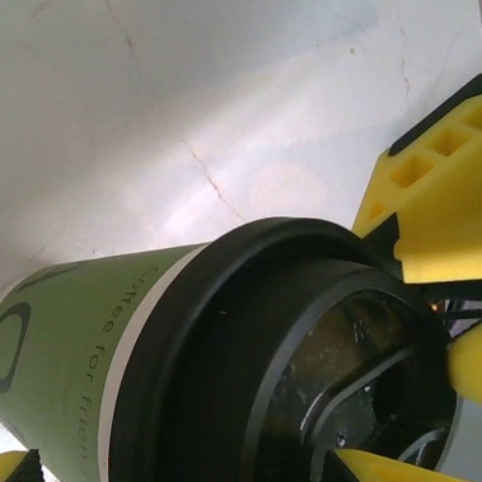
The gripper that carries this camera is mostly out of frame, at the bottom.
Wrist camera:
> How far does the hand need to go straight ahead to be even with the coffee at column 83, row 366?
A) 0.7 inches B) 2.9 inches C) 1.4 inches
A)
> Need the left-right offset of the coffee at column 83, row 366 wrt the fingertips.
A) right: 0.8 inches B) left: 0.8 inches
B)
